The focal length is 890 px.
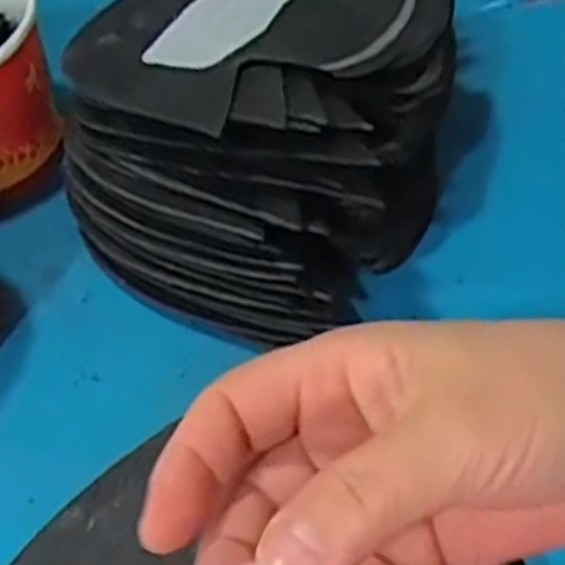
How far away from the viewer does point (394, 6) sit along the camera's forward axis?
39.2cm

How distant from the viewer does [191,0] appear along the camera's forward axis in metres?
0.429

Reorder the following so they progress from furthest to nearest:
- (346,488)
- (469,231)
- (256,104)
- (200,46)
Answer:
1. (469,231)
2. (200,46)
3. (256,104)
4. (346,488)

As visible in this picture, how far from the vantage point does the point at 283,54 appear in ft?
1.239

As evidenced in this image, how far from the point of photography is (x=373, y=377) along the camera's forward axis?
0.745 ft

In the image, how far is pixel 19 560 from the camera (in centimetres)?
35.6

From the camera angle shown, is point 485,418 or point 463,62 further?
point 463,62

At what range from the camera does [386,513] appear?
20.0 centimetres

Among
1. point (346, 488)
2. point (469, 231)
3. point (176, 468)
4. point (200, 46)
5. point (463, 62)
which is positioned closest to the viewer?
point (346, 488)

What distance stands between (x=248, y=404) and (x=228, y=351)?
0.571ft

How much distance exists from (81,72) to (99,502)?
0.193 m

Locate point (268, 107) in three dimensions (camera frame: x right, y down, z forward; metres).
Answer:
(-0.005, -0.067, 0.353)

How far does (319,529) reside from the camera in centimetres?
20.1

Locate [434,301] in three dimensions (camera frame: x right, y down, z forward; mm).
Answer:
(71, 9, 415)

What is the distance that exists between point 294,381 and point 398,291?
19.3cm

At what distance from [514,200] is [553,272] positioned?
2.15 inches

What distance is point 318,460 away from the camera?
9.52 inches

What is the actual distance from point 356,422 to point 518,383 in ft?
0.146

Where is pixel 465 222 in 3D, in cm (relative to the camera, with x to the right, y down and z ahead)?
(9.1, -2.9, 44.3)

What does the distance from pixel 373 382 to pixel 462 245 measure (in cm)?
21.9

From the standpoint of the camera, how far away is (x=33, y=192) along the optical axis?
50.2cm

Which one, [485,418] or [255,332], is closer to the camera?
[485,418]

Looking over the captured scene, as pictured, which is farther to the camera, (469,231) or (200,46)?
(469,231)
